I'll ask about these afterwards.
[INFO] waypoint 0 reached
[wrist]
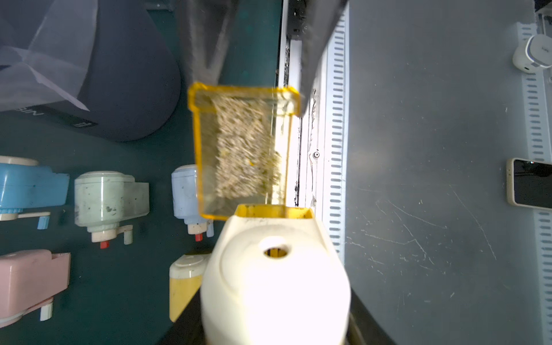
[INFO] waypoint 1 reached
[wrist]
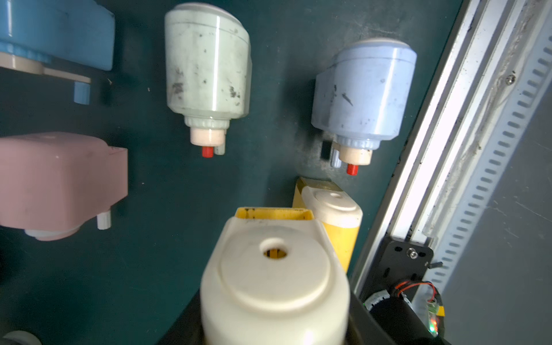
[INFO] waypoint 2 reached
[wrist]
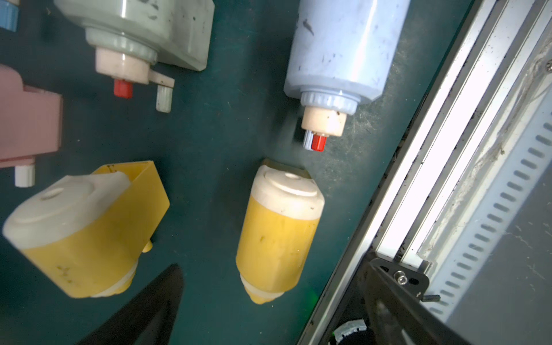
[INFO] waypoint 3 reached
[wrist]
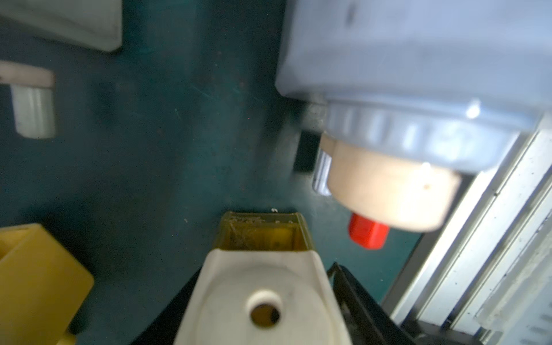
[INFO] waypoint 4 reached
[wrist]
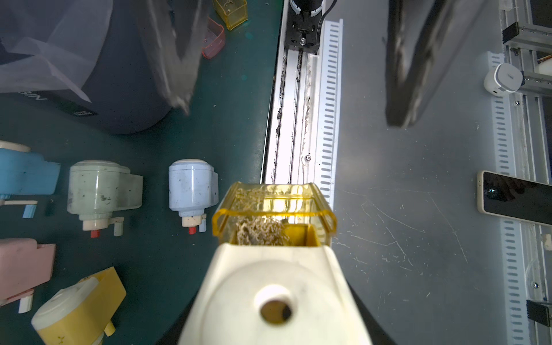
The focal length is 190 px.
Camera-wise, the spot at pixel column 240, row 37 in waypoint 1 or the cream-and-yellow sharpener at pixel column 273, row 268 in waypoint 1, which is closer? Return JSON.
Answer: {"estimate": "cream-and-yellow sharpener at pixel column 273, row 268 in waypoint 1"}
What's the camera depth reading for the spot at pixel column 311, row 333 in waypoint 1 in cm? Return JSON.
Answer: {"estimate_cm": 5.2}
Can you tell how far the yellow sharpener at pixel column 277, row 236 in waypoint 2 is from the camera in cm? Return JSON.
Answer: {"estimate_cm": 10.8}
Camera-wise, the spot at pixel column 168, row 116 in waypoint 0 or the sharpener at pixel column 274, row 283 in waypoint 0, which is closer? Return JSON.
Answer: {"estimate": "sharpener at pixel column 274, row 283 in waypoint 0"}
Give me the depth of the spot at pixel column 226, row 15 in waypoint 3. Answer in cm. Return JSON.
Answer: {"estimate_cm": 8.9}
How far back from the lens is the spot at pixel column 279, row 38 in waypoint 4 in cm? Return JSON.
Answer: {"estimate_cm": 39.1}
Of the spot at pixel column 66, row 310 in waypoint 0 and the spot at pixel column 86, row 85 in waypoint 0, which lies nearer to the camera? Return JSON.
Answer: {"estimate": "spot at pixel column 86, row 85 in waypoint 0"}
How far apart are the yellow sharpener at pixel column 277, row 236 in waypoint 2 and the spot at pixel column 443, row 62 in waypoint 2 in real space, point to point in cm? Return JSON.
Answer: {"estimate_cm": 20.2}
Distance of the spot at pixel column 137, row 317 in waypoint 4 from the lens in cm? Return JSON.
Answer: {"estimate_cm": 29.8}
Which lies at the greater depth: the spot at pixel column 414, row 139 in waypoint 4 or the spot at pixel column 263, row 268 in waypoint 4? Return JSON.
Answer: {"estimate": "spot at pixel column 414, row 139 in waypoint 4"}
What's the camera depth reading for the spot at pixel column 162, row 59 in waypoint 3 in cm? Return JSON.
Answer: {"estimate_cm": 9.2}
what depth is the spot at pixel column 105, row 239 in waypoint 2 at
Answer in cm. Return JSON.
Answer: {"estimate_cm": 12.0}
